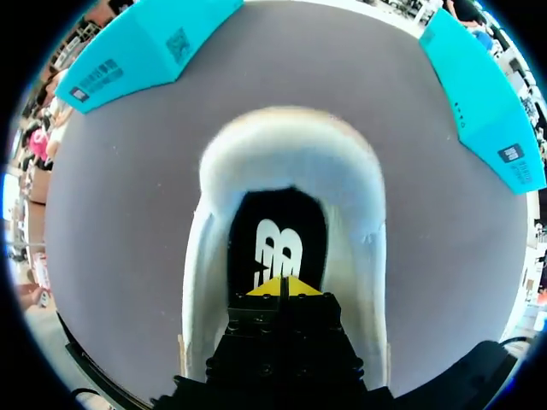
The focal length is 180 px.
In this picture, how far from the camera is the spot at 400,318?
138 millimetres
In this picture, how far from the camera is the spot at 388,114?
156 millimetres
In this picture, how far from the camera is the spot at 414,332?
136 millimetres
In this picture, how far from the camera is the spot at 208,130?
154 millimetres
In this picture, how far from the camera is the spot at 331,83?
159 millimetres
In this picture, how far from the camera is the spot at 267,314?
70 millimetres
